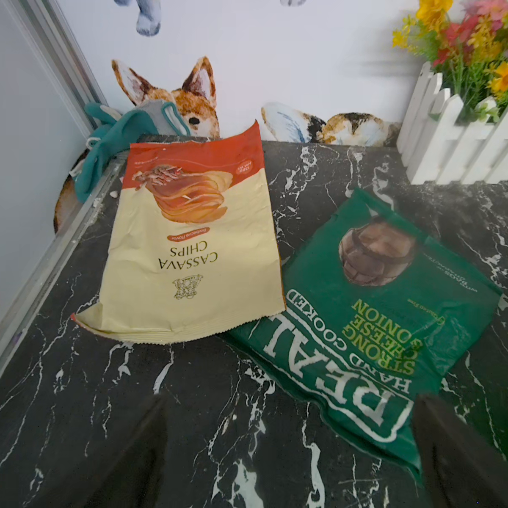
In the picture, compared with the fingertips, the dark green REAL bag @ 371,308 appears higher.
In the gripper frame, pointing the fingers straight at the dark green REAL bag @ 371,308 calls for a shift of 0.072 m right and 0.080 m down.
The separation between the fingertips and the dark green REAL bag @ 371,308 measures 0.186 m.
